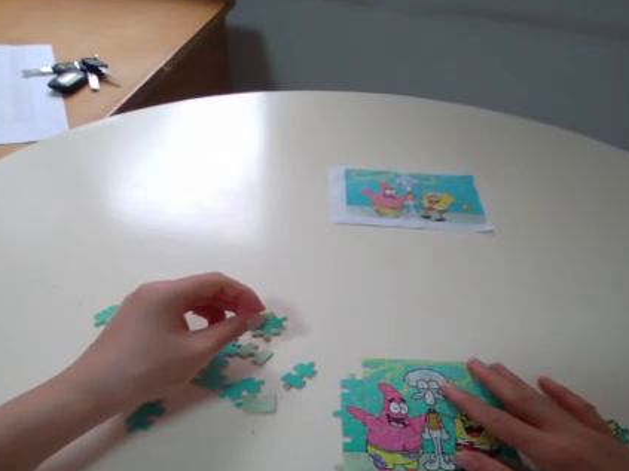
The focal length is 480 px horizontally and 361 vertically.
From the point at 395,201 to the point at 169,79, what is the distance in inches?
18.31

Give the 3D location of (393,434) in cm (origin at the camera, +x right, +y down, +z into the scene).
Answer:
(4.7, 15.5, 25.6)

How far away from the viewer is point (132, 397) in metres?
0.211

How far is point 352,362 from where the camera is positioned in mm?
299

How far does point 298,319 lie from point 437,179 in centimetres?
26.1

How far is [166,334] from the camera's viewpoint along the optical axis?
0.742 feet

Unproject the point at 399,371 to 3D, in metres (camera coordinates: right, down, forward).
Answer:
(0.056, 0.118, 0.296)

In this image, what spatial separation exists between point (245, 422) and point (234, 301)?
0.312 feet

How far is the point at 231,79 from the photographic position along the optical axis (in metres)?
1.105

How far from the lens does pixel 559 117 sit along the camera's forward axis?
3.884 ft

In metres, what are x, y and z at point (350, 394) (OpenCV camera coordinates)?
(0.023, 0.131, 0.275)

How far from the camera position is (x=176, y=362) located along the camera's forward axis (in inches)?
8.88

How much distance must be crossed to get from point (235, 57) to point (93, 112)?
0.558 m

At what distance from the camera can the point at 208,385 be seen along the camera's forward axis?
27.2 centimetres

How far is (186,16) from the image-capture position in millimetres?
874

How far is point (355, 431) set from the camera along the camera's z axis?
25.5 centimetres
